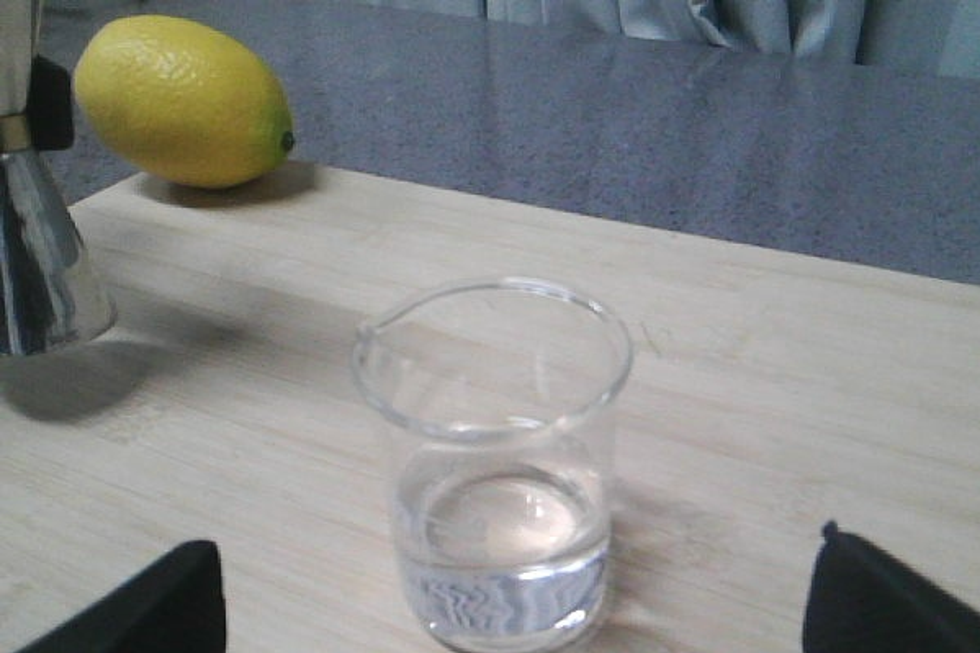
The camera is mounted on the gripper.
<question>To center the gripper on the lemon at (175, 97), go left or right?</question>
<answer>Left.</answer>
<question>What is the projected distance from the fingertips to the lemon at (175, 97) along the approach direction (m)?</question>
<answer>0.22 metres.</answer>
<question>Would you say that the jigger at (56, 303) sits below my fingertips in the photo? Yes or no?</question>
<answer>No.</answer>
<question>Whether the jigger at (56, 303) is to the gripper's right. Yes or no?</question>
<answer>No.</answer>
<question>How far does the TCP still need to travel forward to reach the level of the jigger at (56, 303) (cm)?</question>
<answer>11 centimetres.</answer>
